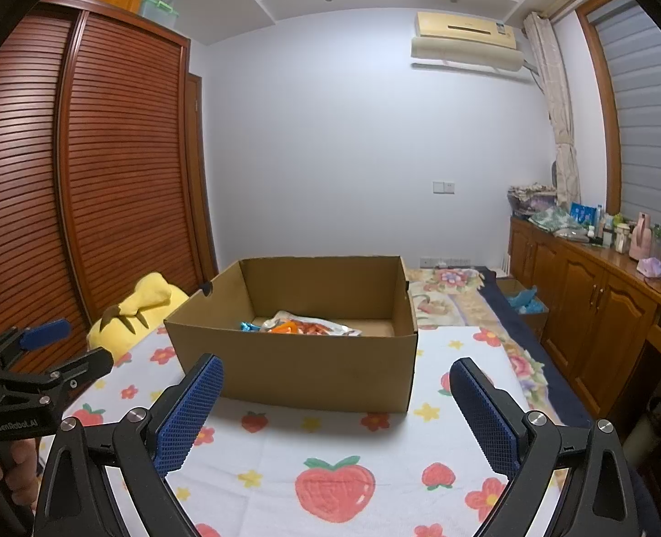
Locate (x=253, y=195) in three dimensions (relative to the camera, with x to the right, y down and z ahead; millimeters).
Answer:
(-632, -606, 2204)

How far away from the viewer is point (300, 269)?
1.645ft

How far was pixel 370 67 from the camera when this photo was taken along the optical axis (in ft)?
5.62

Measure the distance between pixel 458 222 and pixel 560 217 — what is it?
0.82 m

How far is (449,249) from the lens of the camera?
2.10 m

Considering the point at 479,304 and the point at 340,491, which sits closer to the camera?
the point at 340,491

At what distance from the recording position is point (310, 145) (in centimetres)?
200.0

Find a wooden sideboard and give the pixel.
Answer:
(595, 294)

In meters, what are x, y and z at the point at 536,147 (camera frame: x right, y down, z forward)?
(1.659, -0.999, 1.657)

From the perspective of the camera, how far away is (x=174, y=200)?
1.16 metres

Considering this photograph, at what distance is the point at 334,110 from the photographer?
1.88m

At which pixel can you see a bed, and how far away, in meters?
[453, 289], 1.259 meters

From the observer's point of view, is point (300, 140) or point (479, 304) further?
point (300, 140)

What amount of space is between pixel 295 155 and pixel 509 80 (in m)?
1.89

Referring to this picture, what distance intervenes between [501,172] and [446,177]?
18.75 inches

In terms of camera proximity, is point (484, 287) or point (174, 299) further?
point (484, 287)

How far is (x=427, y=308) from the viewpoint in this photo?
1.11m

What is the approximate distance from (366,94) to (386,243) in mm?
1186

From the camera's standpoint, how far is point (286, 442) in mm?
271
